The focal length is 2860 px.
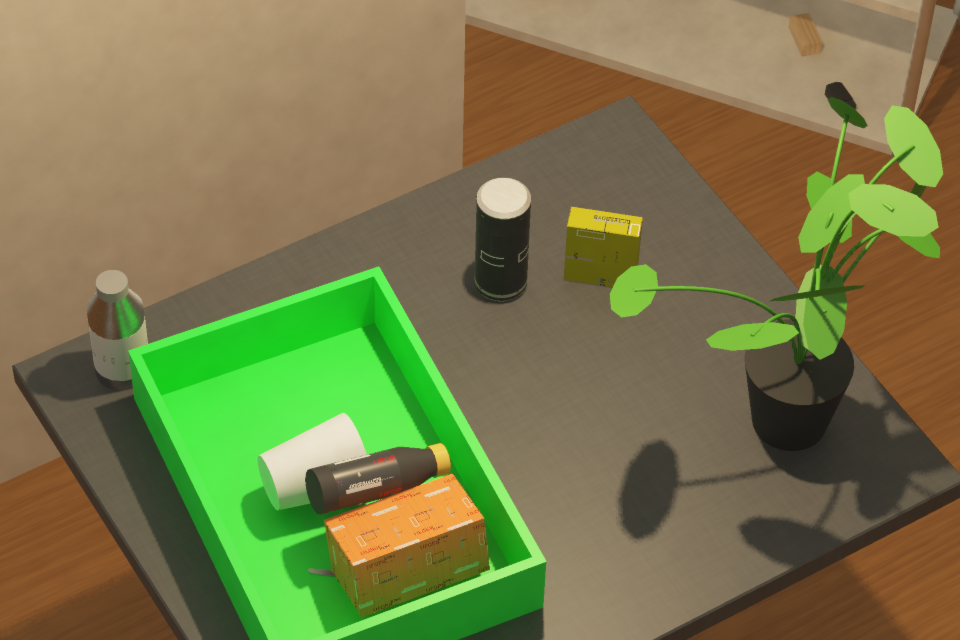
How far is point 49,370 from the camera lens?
2.799 metres

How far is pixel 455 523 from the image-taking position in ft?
8.500

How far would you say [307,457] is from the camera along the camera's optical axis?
2.649 metres

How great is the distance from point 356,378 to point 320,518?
170 millimetres

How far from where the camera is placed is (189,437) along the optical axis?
2747 millimetres

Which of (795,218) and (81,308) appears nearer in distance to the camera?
(81,308)

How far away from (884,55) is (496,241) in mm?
1371

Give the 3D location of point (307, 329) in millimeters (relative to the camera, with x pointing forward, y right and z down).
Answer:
(2801, -169, 9)

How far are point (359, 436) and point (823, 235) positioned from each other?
467 millimetres

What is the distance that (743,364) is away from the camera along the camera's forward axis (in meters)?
2.820

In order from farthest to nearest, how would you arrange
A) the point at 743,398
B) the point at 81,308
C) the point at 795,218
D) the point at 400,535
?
the point at 795,218
the point at 81,308
the point at 743,398
the point at 400,535

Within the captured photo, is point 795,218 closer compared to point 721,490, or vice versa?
point 721,490

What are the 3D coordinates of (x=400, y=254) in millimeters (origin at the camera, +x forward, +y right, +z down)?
(2901, -81, -67)

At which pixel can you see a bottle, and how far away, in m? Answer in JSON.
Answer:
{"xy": [373, 476], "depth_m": 2.611}

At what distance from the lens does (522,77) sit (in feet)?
13.105

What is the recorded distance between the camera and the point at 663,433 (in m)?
2.764

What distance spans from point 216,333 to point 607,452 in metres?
0.393

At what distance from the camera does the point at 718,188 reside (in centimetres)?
387.0
